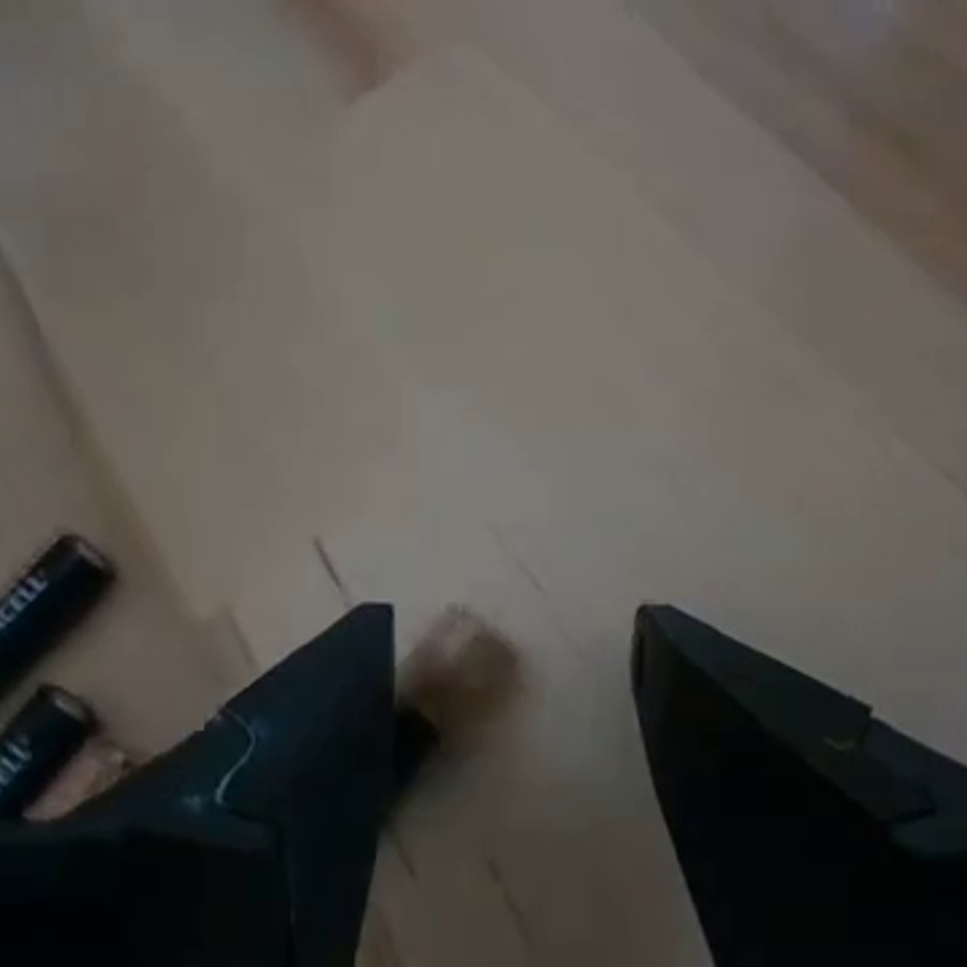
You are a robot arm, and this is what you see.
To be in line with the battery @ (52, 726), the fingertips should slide 0.06 metres left.
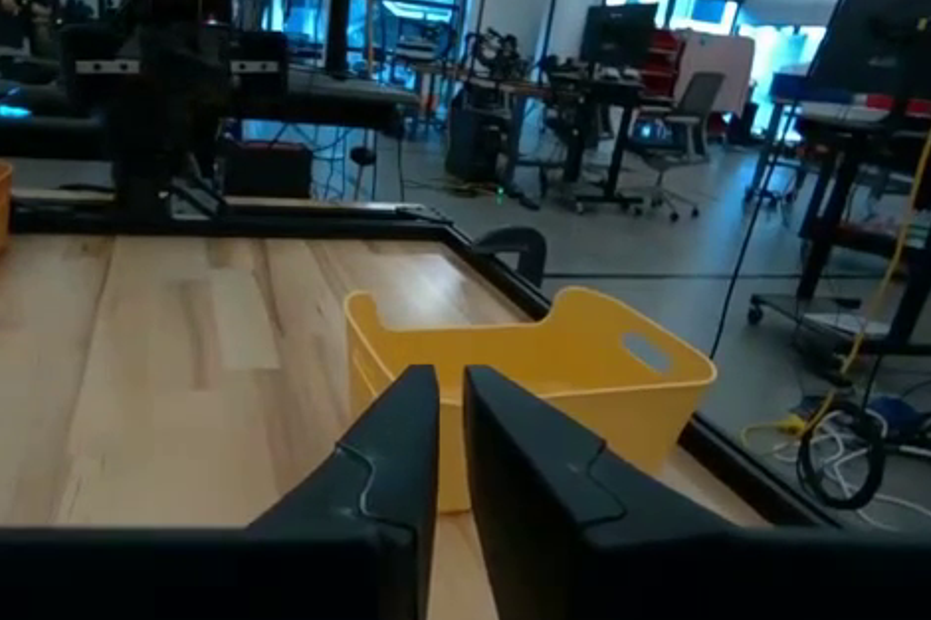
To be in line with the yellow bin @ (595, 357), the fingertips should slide 0.14 metres right.
